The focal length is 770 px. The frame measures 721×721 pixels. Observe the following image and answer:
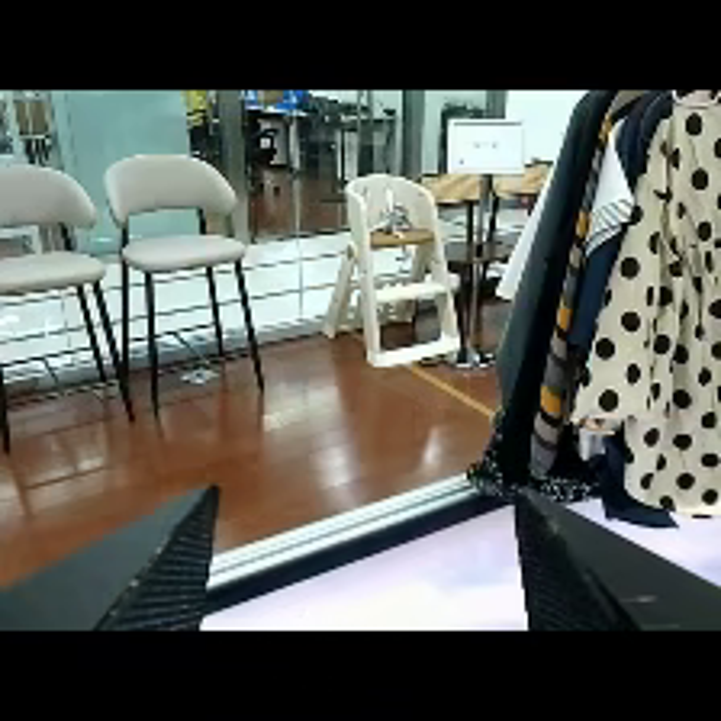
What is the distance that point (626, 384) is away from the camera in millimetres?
1022

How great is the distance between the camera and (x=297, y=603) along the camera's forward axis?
1051mm

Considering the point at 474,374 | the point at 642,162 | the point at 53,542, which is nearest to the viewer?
the point at 642,162

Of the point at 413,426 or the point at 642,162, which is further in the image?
the point at 413,426

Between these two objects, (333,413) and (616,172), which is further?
(333,413)

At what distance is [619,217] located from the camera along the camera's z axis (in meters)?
1.01

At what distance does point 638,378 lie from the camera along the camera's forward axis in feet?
3.37

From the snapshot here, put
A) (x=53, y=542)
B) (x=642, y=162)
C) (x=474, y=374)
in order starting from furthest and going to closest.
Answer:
(x=474, y=374) > (x=53, y=542) > (x=642, y=162)

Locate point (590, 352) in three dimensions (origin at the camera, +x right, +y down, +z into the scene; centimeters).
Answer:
(33.2, -3.2, 103.4)

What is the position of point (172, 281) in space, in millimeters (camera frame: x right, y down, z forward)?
(-807, -453, 3686)

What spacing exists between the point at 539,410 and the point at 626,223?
287mm

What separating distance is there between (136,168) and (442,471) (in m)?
1.56

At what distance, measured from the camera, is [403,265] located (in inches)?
148.30

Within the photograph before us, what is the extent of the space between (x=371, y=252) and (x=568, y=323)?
7.789 feet

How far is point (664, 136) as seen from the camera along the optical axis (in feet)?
3.27

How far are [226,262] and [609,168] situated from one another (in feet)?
6.62

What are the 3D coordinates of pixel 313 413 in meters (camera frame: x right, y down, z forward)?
(-0.107, 0.143, 2.986)

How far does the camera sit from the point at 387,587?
1074 mm

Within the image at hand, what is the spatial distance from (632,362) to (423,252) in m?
2.60

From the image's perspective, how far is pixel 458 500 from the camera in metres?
1.24

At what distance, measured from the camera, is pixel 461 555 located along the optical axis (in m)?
1.14

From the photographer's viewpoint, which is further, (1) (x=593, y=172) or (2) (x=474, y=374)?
(2) (x=474, y=374)

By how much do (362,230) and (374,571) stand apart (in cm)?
244.2
